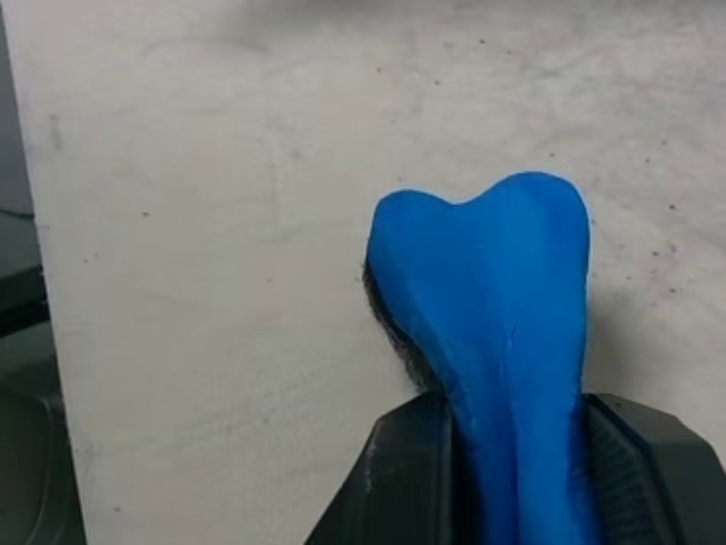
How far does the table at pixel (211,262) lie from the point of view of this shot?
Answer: 142 millimeters
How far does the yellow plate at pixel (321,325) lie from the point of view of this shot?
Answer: Not in the image
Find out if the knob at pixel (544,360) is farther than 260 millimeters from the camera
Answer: Not visible
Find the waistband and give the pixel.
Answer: No waistband in this image
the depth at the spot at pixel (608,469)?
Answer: 78 millimeters
